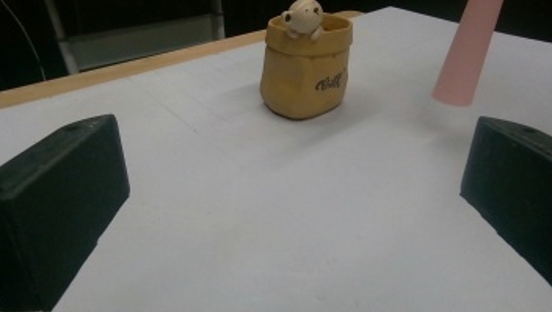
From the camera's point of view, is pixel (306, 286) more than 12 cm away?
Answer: Yes.
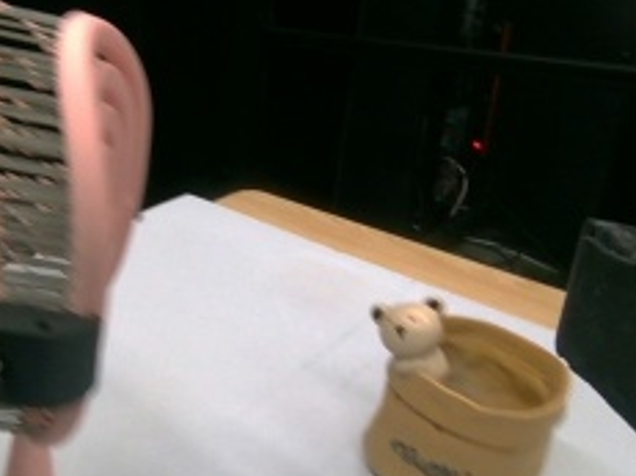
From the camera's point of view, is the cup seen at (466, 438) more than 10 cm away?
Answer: Yes.
